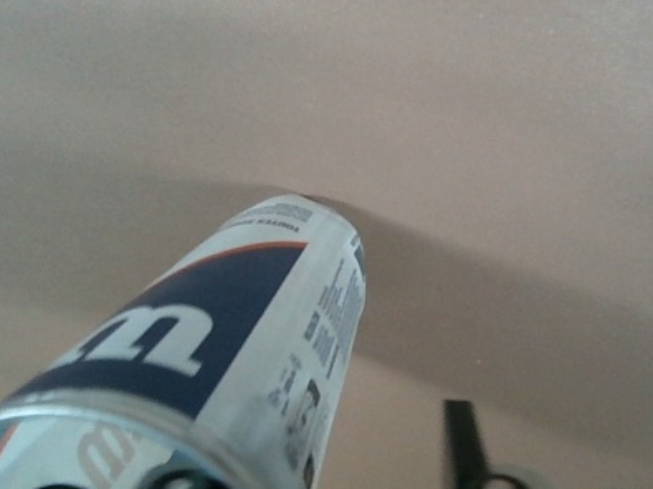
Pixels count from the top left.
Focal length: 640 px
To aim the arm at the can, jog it 3 cm left and 3 cm up.
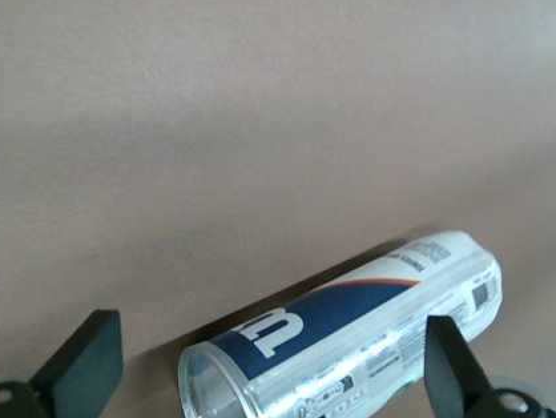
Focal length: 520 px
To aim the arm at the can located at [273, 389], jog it 0 cm left and 5 cm down.
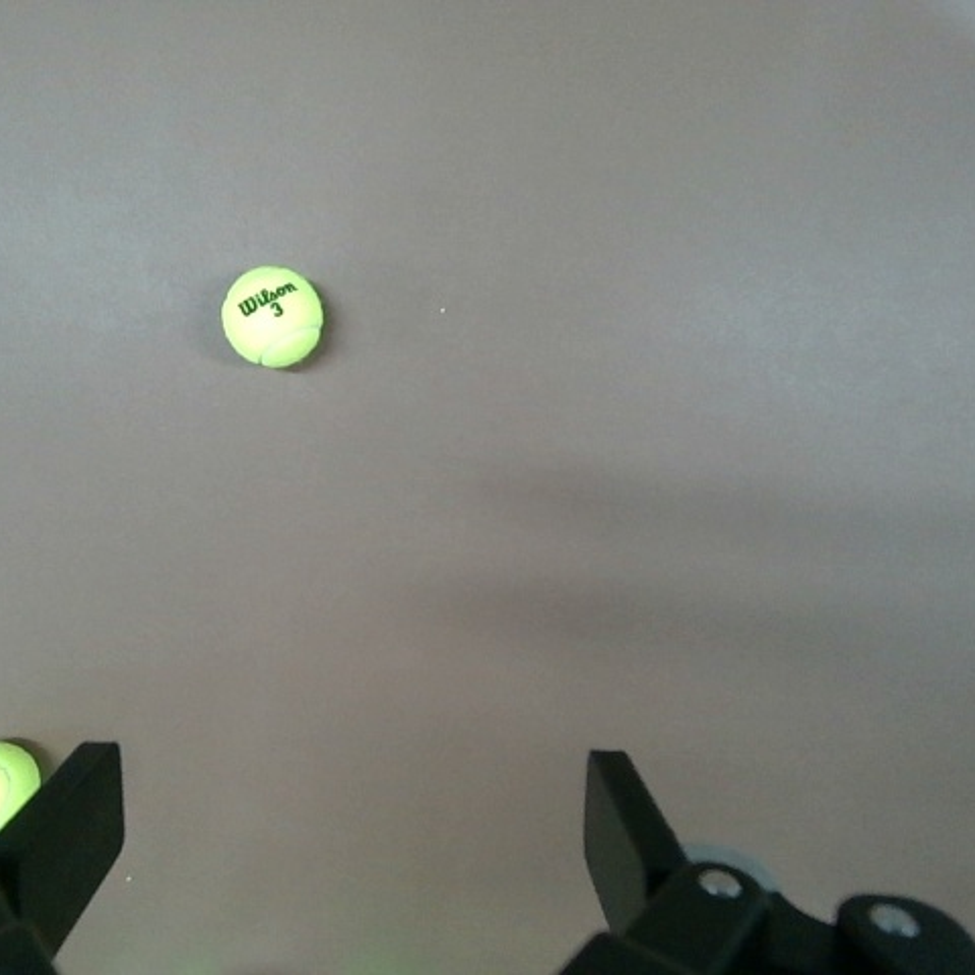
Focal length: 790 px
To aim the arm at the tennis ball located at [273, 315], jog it 8 cm left and 15 cm up.
